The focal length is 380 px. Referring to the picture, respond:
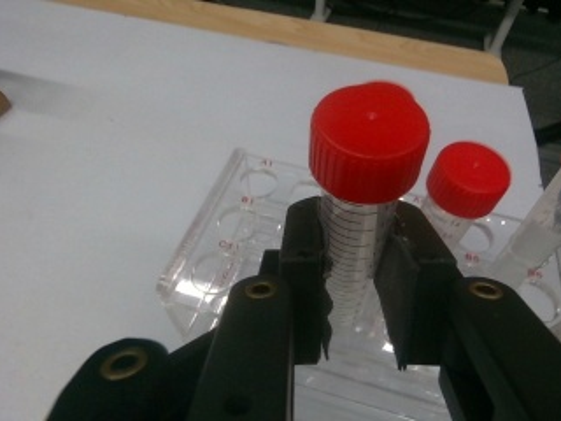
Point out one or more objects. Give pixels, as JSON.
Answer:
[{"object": "clear rack", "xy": [225, 255]}]

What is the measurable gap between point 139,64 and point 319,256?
0.34 meters

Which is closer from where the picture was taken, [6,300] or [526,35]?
[6,300]

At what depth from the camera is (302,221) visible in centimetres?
9.1

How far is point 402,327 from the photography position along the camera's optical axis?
0.08 meters

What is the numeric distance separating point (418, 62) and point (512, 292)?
1.274ft

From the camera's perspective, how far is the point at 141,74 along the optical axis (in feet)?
1.12

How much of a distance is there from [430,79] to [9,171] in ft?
1.13

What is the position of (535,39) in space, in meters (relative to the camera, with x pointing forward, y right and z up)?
(1.609, 1.149, 0.771)

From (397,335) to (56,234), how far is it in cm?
22.7

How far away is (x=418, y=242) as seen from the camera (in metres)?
0.08

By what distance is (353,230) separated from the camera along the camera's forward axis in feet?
0.25

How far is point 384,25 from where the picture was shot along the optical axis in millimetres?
1627

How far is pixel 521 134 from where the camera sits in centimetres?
29.9

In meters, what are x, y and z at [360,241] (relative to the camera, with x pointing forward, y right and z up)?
(0.080, 0.017, -0.007)

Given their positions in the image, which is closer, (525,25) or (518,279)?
(518,279)

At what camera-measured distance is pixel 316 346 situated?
0.261 feet

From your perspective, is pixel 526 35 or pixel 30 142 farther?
pixel 526 35
